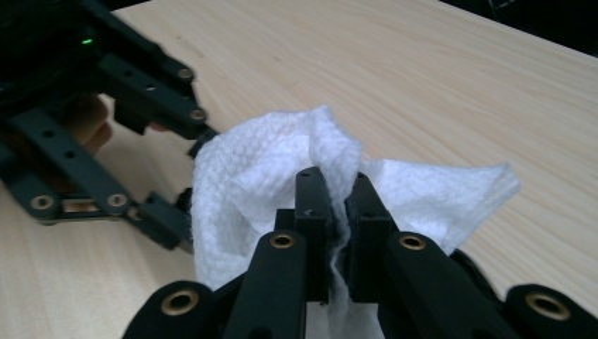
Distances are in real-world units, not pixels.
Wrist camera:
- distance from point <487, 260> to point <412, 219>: 10.1 centimetres
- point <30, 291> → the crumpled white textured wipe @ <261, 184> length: 16.1 centimetres
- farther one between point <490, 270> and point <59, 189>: point <490, 270>
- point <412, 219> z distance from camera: 10.8 centimetres
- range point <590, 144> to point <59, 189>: 33.7 centimetres
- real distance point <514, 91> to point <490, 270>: 19.0 centimetres
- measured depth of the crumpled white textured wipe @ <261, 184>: 9.4 centimetres
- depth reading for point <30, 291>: 16.3 centimetres
